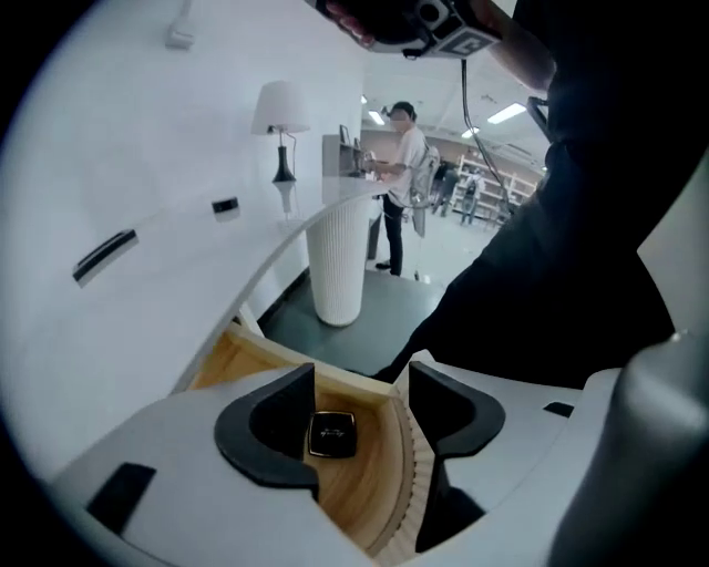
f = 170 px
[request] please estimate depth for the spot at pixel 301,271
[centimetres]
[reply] About 120.8 centimetres from the camera.
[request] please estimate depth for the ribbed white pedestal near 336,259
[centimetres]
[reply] About 70.9 centimetres from the camera.
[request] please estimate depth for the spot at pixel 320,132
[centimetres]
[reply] About 94.0 centimetres from the camera.
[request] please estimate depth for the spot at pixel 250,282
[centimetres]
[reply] About 10.5 centimetres from the camera.
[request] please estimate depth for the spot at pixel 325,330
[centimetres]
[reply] About 93.2 centimetres from the camera.
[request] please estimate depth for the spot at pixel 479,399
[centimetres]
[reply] About 5.4 centimetres from the camera.
